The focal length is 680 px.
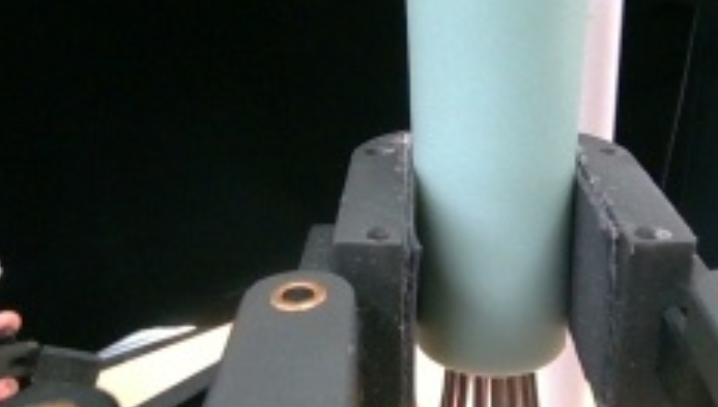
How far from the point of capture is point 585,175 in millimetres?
91

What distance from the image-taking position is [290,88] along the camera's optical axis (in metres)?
1.237

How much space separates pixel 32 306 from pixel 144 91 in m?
0.399

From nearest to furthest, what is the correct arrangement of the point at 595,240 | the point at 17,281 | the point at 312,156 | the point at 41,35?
the point at 595,240 < the point at 41,35 < the point at 17,281 < the point at 312,156

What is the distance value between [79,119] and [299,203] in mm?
416

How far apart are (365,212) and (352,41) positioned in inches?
47.48

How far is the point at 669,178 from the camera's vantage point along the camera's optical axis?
1502 millimetres

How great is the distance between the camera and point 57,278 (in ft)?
3.893

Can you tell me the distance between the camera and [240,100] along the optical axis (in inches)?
47.51

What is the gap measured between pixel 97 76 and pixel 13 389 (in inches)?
28.44

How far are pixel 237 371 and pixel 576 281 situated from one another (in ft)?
0.164

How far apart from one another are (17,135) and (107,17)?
222 millimetres

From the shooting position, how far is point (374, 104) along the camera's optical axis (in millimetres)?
1323

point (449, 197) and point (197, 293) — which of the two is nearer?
point (449, 197)

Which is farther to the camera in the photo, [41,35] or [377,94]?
[377,94]

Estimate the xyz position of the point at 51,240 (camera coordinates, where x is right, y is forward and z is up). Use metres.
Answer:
(-0.488, 1.159, -0.058)

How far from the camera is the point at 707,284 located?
0.070 meters

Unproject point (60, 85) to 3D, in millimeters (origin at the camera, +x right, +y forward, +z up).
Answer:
(-446, 1077, 181)

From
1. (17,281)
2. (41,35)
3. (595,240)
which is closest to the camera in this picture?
(595,240)

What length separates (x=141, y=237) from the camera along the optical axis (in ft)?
4.016

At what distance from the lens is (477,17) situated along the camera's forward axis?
0.080 m

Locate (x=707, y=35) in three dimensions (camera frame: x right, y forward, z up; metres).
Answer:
(0.731, 1.322, 0.352)

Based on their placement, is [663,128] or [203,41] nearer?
[203,41]
